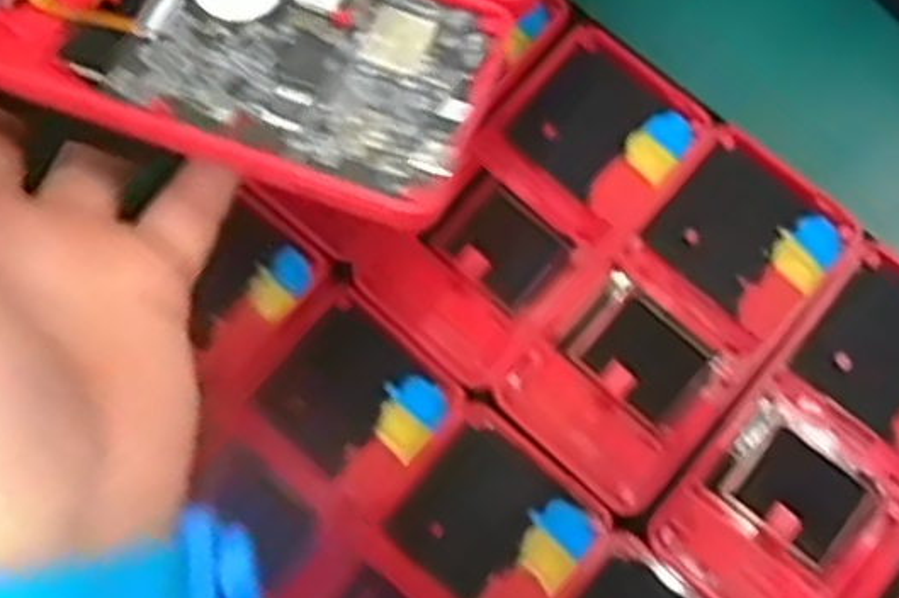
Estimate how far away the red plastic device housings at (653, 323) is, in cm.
35.5
